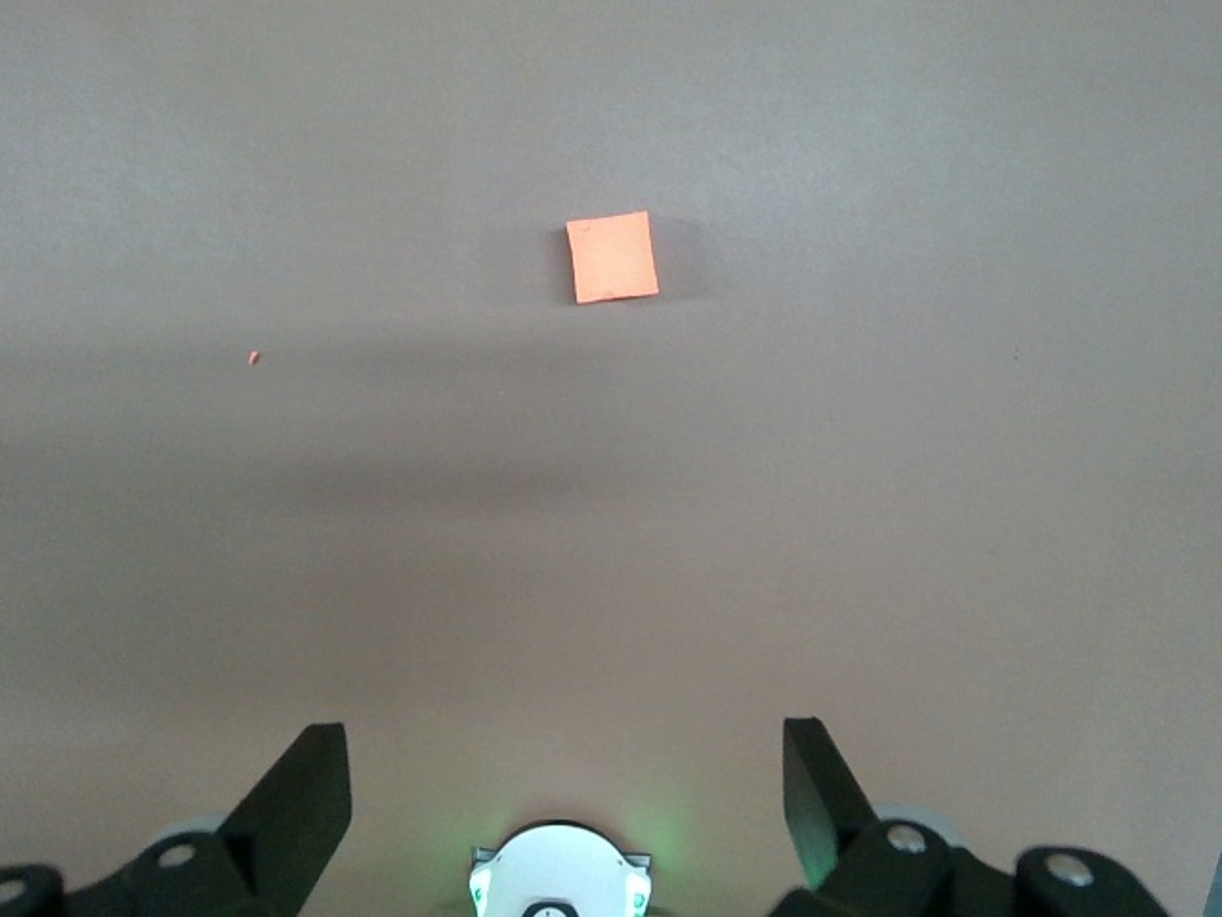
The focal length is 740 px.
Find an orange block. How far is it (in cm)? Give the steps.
Location: (613, 247)
Edges: (607, 218), (618, 297)
Apparent size = sqrt((618 - 607)^2 + (297 - 218)^2) = 80 px
Actual size ≈ 6.1 cm
Distance = focal length * actual size / apparent size = 740 * 6.1 / 80 = 56.4 cm
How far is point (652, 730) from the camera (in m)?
0.733
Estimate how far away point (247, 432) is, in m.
0.657
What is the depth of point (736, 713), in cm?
72.4
